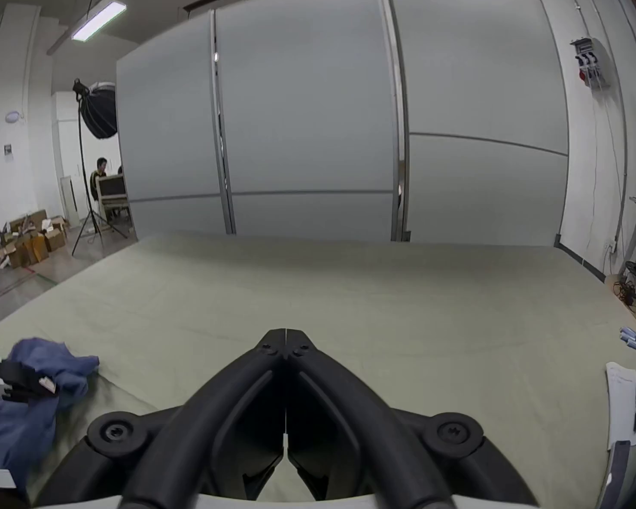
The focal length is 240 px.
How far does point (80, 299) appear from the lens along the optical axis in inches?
19.98

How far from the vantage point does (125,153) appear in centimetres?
136.0

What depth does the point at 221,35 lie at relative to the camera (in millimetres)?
964

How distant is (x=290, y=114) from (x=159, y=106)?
93.6 cm

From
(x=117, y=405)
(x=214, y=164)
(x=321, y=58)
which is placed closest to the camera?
(x=117, y=405)

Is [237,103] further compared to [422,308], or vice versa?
[237,103]

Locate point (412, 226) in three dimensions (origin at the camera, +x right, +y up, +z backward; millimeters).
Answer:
(521, 143, -1277)

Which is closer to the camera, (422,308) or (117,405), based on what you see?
(117,405)

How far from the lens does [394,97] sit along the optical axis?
3.378ft

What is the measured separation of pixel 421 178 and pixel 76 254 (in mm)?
3628

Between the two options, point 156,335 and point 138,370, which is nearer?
point 138,370

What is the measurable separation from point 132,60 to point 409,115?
1.954m

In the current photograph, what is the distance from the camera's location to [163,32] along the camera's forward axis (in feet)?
3.089

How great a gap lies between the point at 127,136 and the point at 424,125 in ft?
6.569

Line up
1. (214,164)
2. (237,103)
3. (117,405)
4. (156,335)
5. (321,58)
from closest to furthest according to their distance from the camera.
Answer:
(117,405) < (156,335) < (321,58) < (237,103) < (214,164)

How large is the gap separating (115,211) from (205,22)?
4.105 metres

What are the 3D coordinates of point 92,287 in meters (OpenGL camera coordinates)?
(-0.742, -0.133, -0.573)

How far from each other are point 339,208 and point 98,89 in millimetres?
3327

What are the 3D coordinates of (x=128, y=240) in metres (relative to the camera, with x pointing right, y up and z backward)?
(-2.368, 0.131, -2.440)

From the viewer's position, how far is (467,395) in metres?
0.323

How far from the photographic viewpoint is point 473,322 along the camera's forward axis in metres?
0.479

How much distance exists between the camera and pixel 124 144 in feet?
4.351

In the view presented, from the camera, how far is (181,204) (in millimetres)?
1453
